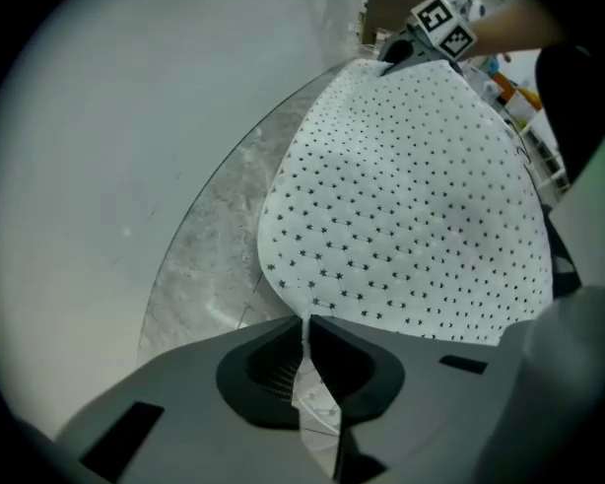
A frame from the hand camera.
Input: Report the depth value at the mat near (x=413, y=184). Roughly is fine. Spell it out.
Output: fifteen centimetres
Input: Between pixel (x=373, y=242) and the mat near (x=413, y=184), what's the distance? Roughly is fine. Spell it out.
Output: nine centimetres
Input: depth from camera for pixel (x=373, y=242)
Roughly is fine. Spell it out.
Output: thirteen centimetres
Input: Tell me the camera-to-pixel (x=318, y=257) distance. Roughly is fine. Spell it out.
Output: thirteen centimetres
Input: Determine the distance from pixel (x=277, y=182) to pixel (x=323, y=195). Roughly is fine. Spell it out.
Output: five centimetres
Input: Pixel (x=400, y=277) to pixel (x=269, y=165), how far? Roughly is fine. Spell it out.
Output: nineteen centimetres
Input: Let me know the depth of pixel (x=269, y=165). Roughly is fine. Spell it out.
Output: sixteen centimetres
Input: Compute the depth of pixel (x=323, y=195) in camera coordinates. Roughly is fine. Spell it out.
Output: fourteen centimetres
